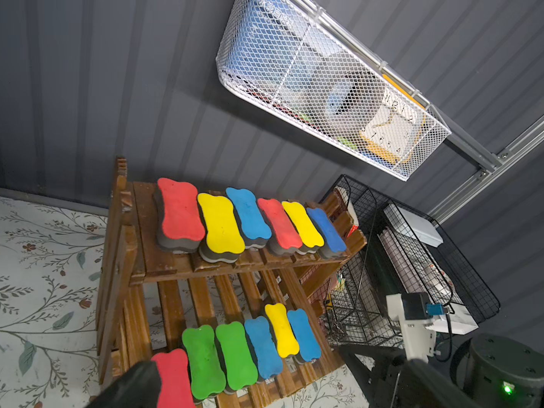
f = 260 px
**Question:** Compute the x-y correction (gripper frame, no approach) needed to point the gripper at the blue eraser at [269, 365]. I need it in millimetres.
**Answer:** left: 7mm, down: 169mm

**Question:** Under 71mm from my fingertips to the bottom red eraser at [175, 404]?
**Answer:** no

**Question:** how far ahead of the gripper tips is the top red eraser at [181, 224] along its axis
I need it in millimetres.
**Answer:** approx. 146mm

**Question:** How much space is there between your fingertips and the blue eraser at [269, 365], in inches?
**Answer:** approx. 8in

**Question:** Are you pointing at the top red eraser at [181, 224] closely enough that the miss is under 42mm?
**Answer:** no

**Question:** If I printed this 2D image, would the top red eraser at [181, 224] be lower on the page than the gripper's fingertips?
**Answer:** no

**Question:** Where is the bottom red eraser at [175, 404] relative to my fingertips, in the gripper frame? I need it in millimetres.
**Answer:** left: 85mm, down: 136mm, forward: 69mm

